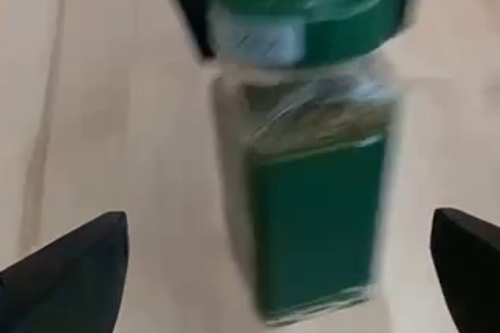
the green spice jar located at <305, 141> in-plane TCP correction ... right by 7mm, then up by 15mm
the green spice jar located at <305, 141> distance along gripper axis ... 15mm
